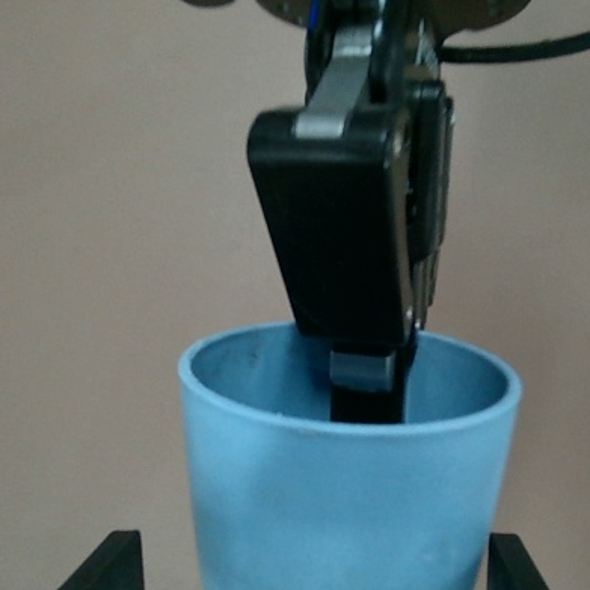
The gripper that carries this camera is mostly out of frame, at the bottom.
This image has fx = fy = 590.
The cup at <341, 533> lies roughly 1.8 inches from the fingertips.
